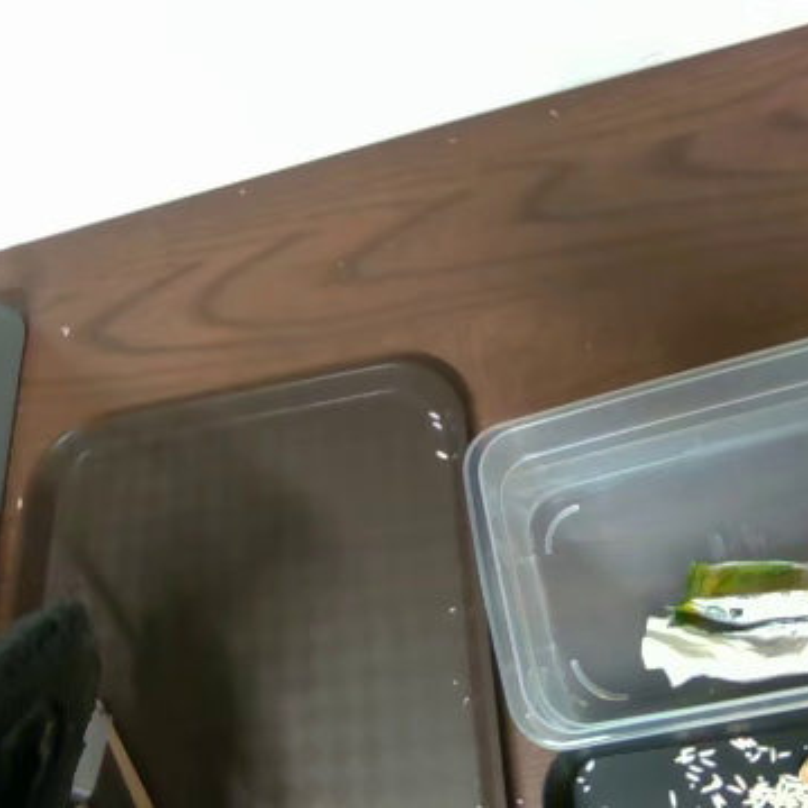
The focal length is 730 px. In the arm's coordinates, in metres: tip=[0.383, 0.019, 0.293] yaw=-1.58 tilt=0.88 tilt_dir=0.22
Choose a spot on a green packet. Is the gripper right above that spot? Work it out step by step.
Green packet: at (739, 575)
Spot straight below the gripper: (608, 710)
Offset right in the image ~ 0.066 m
Offset up in the image ~ 0.058 m
Image right, in the arm's axes = (cos(yaw), sin(yaw)) = (cos(-1.58), sin(-1.58)) = (-0.009, -1.000)
Image up, in the arm's axes = (-sin(yaw), cos(yaw)) = (1.000, -0.009)
Move = offset right * image right + offset up * image up = 0.066 * (-0.009, -1.000) + 0.058 * (1.000, -0.009) = (0.057, -0.067) m
New position = tip + move = (0.383, 0.019) + (0.057, -0.067) = (0.440, -0.048) m
Distance to move = sqrt(0.057**2 + (-0.067)**2) = 0.088 m
Lined up (within 0.02 m)? 0.088 >= 0.02, so no
